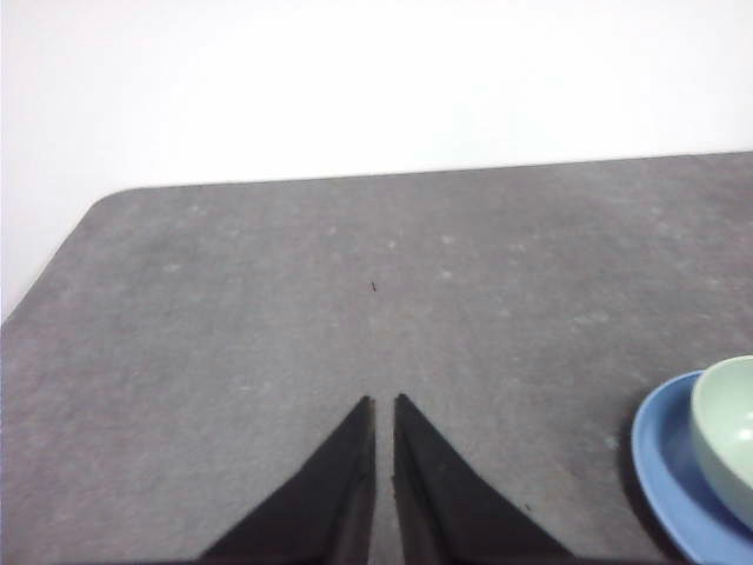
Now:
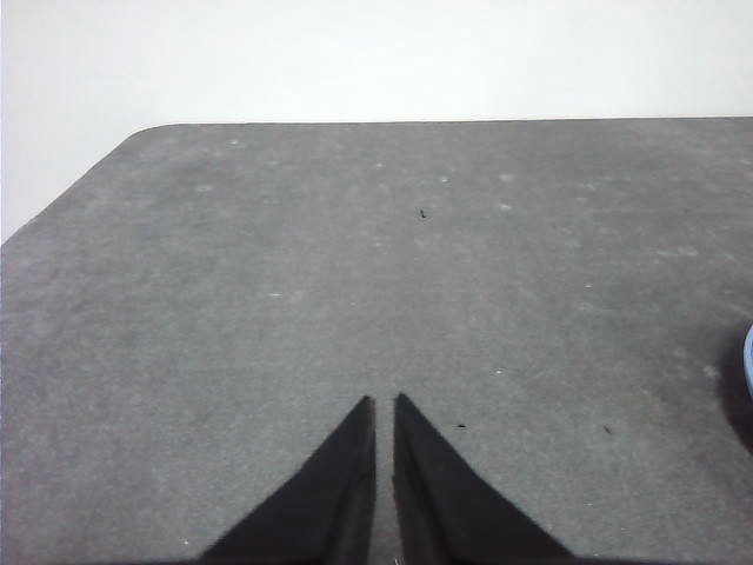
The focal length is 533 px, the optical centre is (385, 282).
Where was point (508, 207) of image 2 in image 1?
[449, 275]
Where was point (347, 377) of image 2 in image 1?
hidden
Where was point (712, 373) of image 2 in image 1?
[612, 444]
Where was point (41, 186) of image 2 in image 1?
[5, 253]
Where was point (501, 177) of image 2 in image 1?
[443, 239]
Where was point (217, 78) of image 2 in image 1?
[172, 145]
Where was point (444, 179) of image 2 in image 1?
[392, 244]
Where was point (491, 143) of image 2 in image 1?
[434, 198]
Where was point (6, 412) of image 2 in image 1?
[23, 531]
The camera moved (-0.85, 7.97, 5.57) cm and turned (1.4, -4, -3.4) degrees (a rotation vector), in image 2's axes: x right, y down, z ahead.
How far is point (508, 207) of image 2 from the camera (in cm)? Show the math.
Same point in image 1: (449, 275)
Lens distortion: small
With the camera's turn undone = (449, 275) rotated by (-1.4, 4, 3.4) degrees = (487, 293)
Shift in y = 293 - 207 = 86 px
Pixels from centre = 293 - 282 = 11 px
Depth = (focal length × move down - pixels from centre × move ahead) / shift = (533 × 7.97 - 11 × 5.57) / 86 = (4248.01 - 61.27) / 86 = 4186.74 / 86 = 48.7 cm
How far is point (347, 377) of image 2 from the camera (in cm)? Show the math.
Same point in image 1: hidden, so can't triangulate
Estimated depth ≈ 30.2 cm
